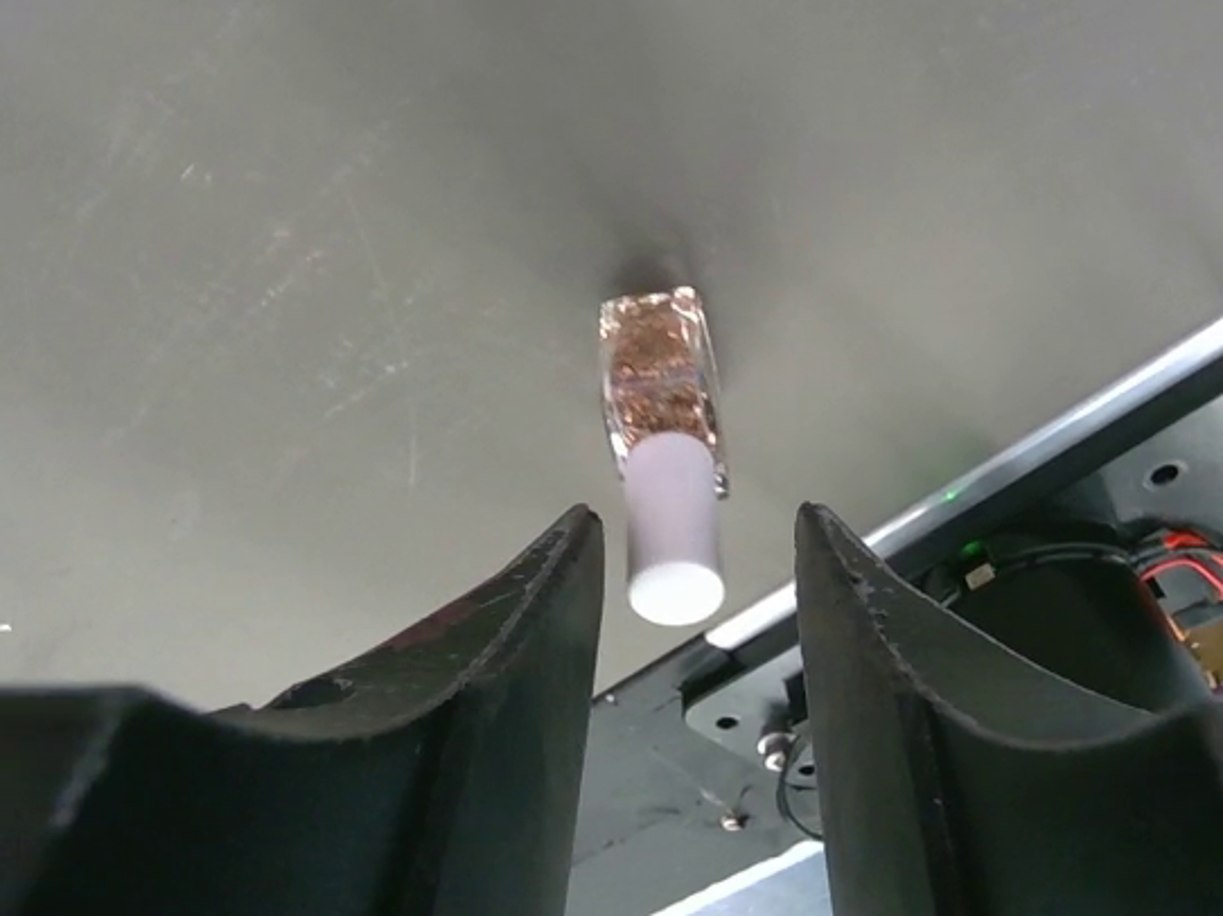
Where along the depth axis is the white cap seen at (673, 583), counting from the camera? 13.6 centimetres
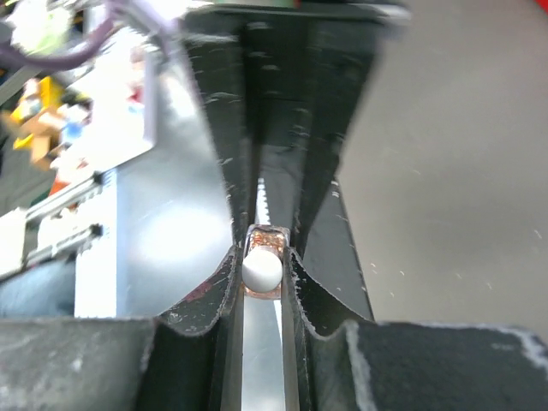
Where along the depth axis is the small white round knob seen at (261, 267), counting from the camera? 12.0 centimetres
